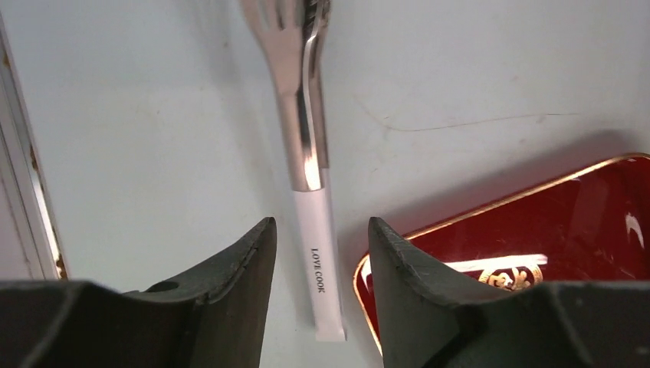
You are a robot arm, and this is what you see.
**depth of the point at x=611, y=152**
Close to 25.0cm.

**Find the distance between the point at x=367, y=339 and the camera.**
That's 28.6cm.

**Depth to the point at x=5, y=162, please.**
Estimated at 23.9cm.

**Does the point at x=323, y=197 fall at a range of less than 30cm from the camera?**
yes

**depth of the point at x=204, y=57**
Around 22.5cm.

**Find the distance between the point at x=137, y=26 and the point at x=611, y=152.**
Estimated: 35.6cm.

